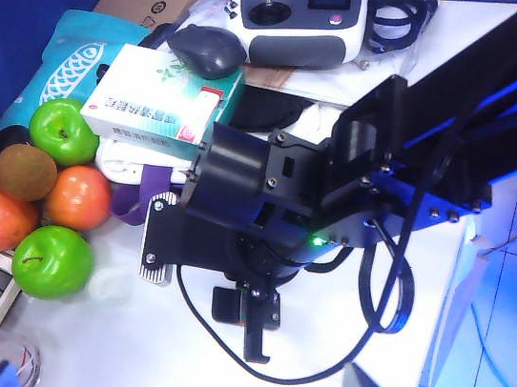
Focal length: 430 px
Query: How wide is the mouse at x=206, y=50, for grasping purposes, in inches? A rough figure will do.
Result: 2 inches wide.
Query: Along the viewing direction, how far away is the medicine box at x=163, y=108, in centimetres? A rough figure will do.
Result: Depth: 45 centimetres.
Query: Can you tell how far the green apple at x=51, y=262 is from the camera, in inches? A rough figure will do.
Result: 18 inches or so.
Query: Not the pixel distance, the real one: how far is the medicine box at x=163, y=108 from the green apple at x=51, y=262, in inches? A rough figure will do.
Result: Just about 8 inches.
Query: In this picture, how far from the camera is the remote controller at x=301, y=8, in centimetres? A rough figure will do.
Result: The remote controller at x=301, y=8 sits about 47 centimetres away.
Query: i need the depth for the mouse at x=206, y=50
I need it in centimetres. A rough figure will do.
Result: That's 44 centimetres.
